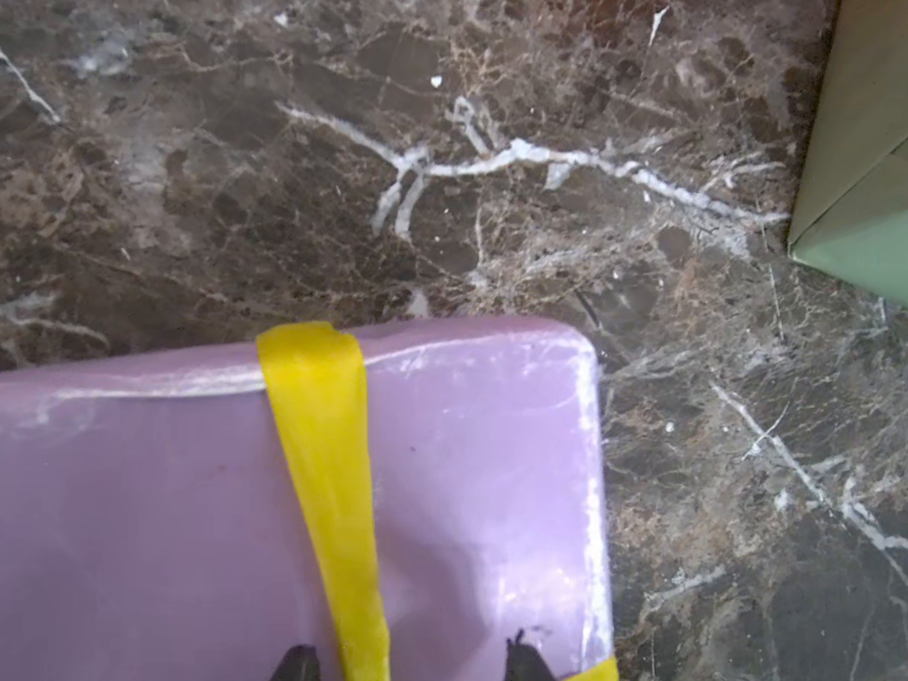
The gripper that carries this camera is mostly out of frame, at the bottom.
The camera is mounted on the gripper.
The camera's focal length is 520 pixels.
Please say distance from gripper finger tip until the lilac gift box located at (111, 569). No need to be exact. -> 5 cm
